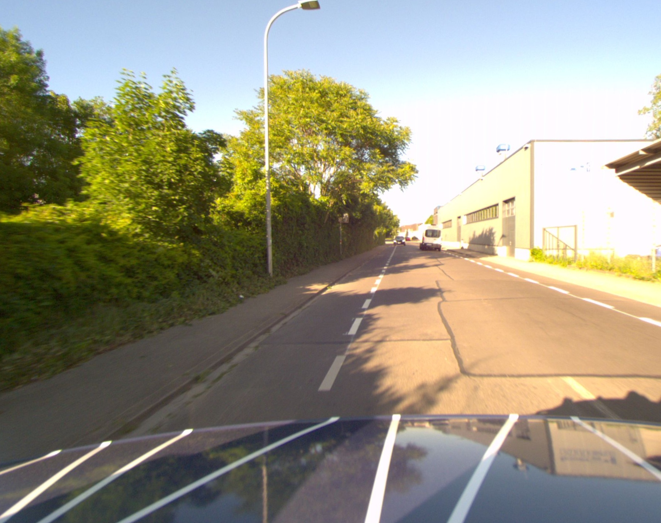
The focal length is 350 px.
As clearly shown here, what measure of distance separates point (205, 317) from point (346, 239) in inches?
777

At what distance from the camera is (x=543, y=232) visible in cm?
1859

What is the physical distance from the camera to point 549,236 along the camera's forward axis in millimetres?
18581

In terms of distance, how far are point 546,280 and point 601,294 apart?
127 inches

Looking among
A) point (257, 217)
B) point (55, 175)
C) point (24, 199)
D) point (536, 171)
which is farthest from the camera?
point (55, 175)

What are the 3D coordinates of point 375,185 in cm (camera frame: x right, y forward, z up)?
(218, 1560, 346)

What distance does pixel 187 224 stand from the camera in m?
8.82

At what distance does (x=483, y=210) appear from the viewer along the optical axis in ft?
104

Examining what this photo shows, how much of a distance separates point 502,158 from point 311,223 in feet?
68.6

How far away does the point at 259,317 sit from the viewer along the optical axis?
7.56m

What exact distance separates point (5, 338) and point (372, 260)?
20521 millimetres

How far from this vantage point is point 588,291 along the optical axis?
8672mm

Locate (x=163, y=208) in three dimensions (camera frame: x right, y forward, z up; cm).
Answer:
(-369, 884, 125)

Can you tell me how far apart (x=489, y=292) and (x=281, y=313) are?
5.16 m

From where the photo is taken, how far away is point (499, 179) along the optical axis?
2555 centimetres

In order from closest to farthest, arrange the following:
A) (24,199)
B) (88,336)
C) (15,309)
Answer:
(15,309), (88,336), (24,199)

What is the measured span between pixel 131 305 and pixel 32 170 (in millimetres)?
34864

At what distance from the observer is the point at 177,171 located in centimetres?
891

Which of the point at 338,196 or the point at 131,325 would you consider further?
the point at 338,196

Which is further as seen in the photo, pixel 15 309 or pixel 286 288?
pixel 286 288

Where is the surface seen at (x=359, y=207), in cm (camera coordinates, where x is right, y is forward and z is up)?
(200, 2146, 335)

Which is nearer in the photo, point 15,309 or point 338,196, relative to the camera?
point 15,309

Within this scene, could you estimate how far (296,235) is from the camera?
1461 centimetres
